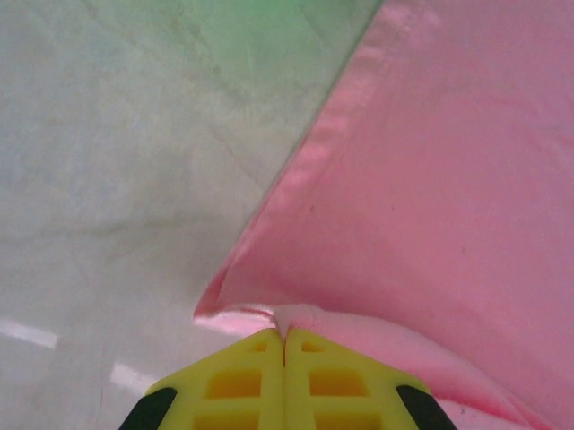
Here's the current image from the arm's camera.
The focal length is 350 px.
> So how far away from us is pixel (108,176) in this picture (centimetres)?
Its depth is about 16.3 centimetres.
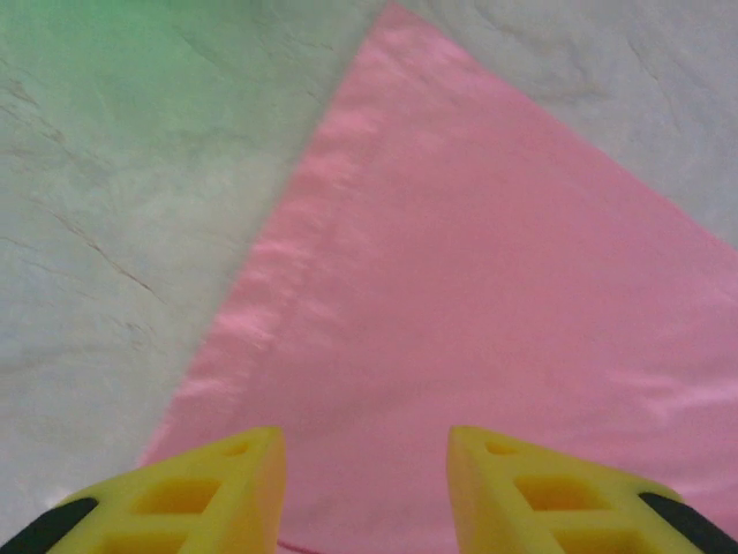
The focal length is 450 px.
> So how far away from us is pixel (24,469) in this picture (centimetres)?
Its depth is about 15.1 centimetres.
